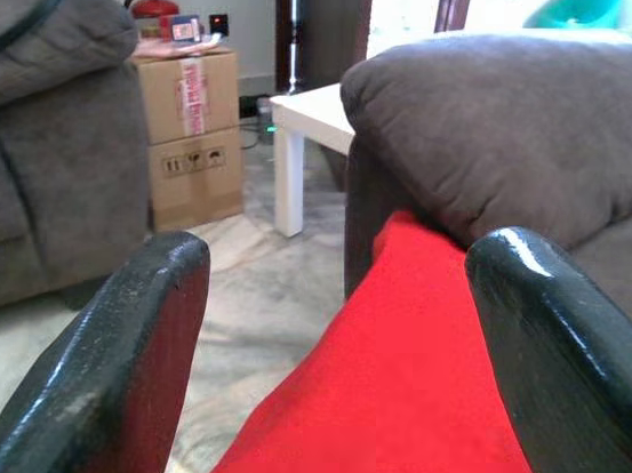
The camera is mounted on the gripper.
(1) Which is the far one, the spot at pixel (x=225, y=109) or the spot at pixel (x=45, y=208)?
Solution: the spot at pixel (x=225, y=109)
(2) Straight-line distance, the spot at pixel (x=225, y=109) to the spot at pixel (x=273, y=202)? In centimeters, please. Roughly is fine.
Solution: 31 cm
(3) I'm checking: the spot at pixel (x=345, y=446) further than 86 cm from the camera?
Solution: no
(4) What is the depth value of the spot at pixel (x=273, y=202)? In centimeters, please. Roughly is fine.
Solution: 125 cm
